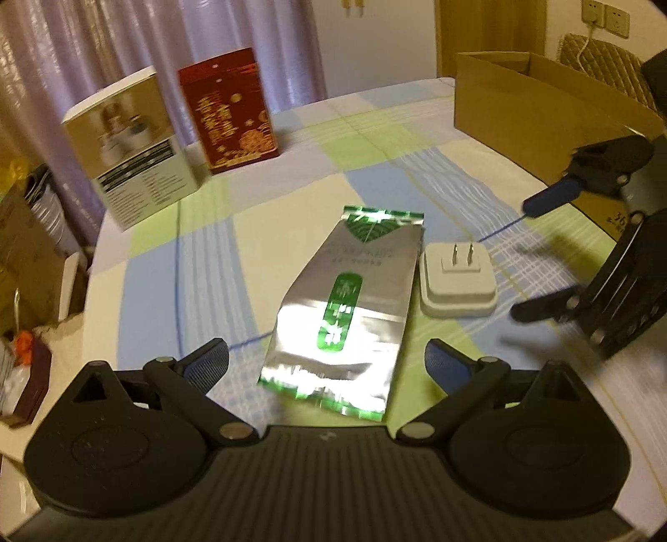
viewer distance to point (x=450, y=25) ... 52.8cm
viewer distance to point (x=330, y=389) ... 17.8cm
viewer distance to point (x=432, y=43) ... 58.1cm
viewer distance to point (x=394, y=242) ... 24.1cm
viewer distance to point (x=325, y=413) ... 19.3cm
viewer distance to point (x=379, y=389) ... 17.3cm
Euclidean point (x=394, y=242)–point (x=379, y=389) ... 11.6cm
point (x=325, y=413) → point (x=450, y=25) length ... 80.4cm
